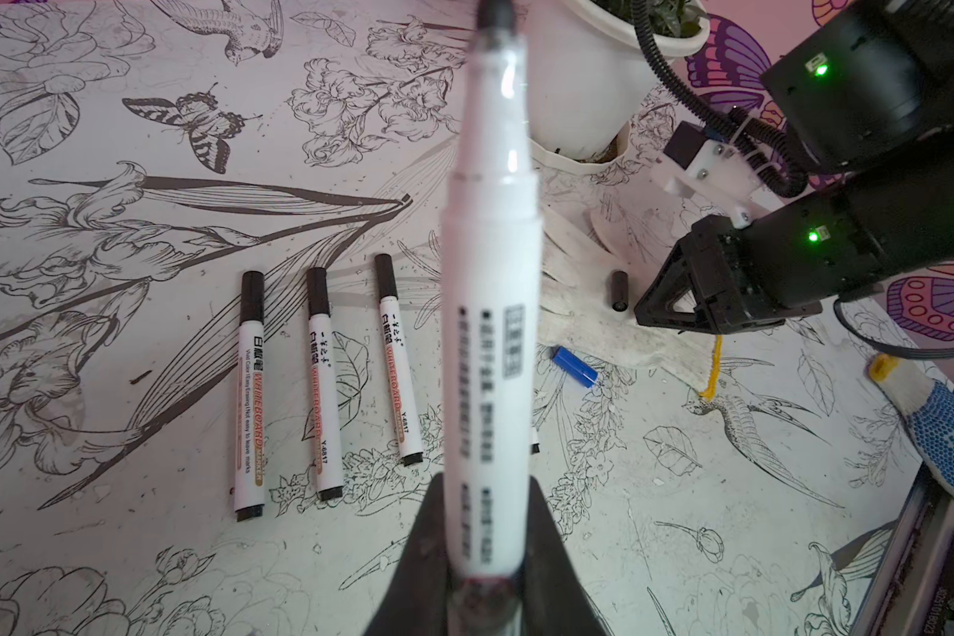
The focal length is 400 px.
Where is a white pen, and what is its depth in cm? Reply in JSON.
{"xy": [490, 216], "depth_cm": 4.8}
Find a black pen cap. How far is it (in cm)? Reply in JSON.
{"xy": [251, 279], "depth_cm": 26.4}
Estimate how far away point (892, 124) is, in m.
0.175
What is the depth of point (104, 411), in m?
0.219
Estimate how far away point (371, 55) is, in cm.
41.9
